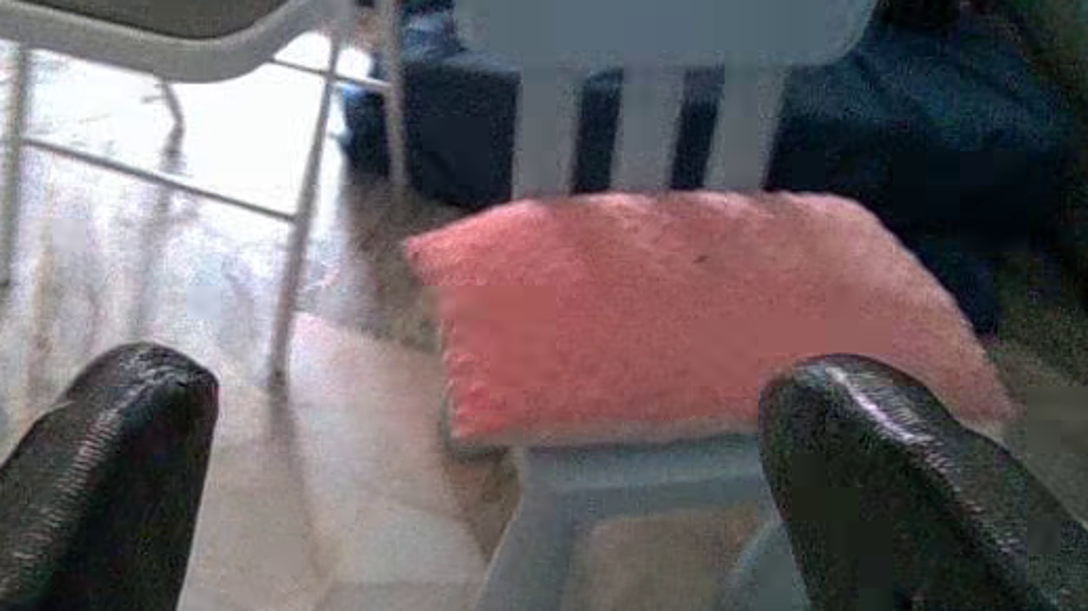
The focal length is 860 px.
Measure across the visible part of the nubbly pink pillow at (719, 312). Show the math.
Physical size ≈ 40.7 cm
Edges: (442, 328), (951, 299)
Size in the image = √((951 − 442)² + (328 − 299)²) = 510 px
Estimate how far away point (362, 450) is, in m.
0.98
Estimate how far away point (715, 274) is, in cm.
65.4
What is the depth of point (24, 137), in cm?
106.6
